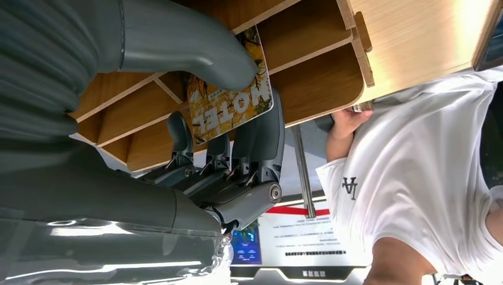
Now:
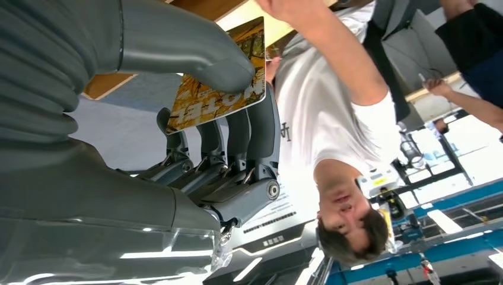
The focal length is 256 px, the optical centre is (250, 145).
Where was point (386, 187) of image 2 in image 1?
[470, 276]
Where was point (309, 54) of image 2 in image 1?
[406, 108]
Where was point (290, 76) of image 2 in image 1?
[375, 128]
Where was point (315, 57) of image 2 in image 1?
[412, 114]
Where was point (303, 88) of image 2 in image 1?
[387, 147]
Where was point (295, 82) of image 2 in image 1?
[378, 136]
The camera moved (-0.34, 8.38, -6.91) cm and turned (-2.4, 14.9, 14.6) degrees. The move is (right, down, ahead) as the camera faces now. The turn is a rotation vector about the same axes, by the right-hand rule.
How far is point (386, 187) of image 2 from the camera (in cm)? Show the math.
In image 1: (470, 276)
Lens distortion: small
Corrected for the turn = (470, 276) rotated by (2.4, -14.9, -14.6) degrees = (391, 201)
Shift in y = 201 − 187 = 14 px
Pixels from centre = 201 − 145 = 56 px
Depth = (focal length × move down − pixels from centre × move ahead) ÷ shift = (256 × 8.38 − 56 × (-6.91)) ÷ 14 = (2145.28 − (-386.96)) ÷ 14 = 2532.24 ÷ 14 = 180.9 cm
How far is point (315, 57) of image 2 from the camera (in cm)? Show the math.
In image 1: (412, 114)
Lens distortion: small
Corrected for the turn = (412, 114) rotated by (2.4, -14.9, -14.6) degrees = (319, 79)
Shift in y = 79 − 57 = 22 px
Pixels from centre = 79 − 145 = -66 px
Depth = (focal length × move down − pixels from centre × move ahead) ÷ shift = (256 × 8.38 − (-66) × (-6.91)) ÷ 22 = (2145.28 − 456.06) ÷ 22 = 1689.22 ÷ 22 = 76.8 cm
